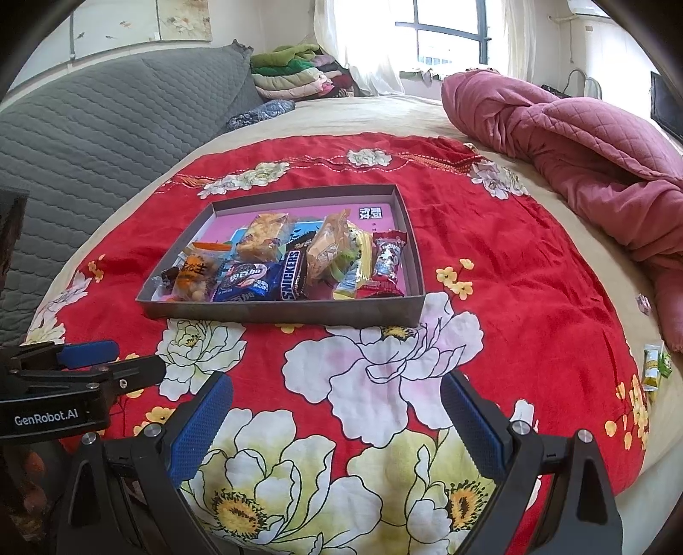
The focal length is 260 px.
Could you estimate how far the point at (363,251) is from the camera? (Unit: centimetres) about 24.9 cm
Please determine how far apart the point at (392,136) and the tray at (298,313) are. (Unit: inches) about 22.7 in
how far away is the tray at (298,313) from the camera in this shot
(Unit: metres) about 0.217 m
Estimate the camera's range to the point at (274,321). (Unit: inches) about 8.9 in
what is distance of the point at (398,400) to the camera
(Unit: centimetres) about 17.3 cm
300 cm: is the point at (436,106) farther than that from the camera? no
